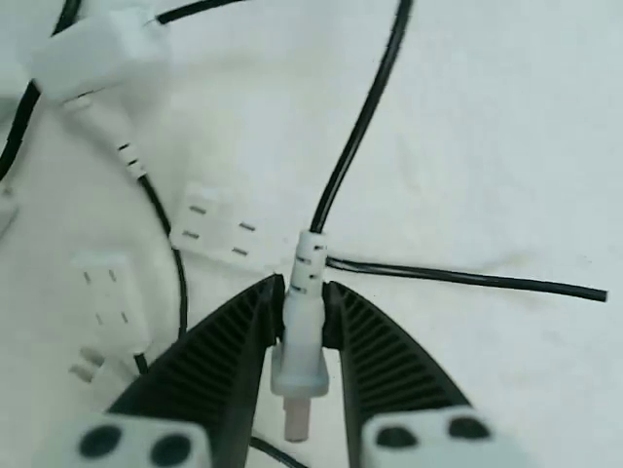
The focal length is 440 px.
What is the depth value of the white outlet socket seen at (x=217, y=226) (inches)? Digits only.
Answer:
8.3
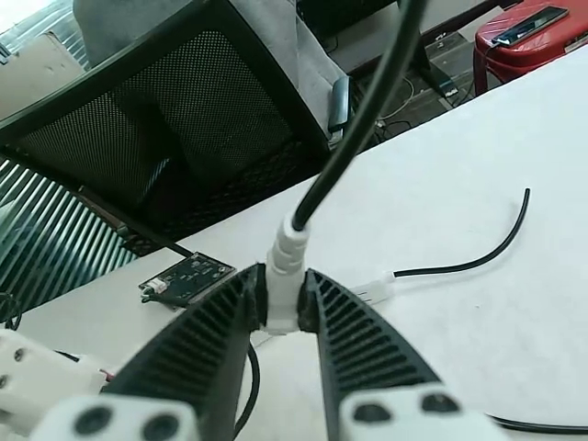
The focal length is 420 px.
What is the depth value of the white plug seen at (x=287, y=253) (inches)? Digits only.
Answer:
4.8
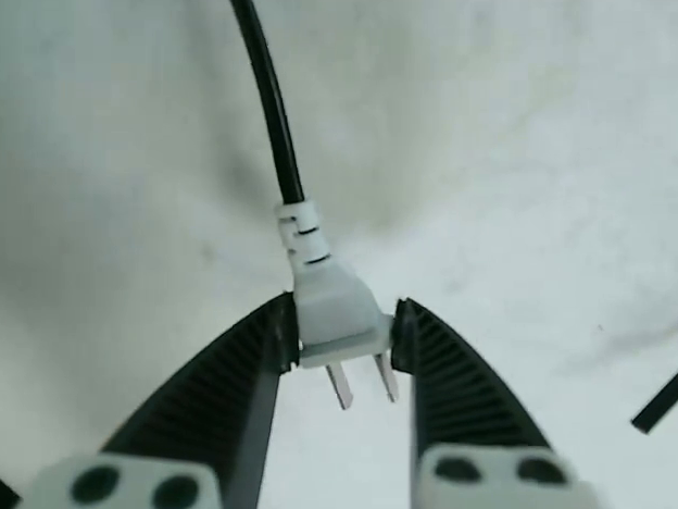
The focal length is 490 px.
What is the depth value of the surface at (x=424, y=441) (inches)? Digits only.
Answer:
3.4
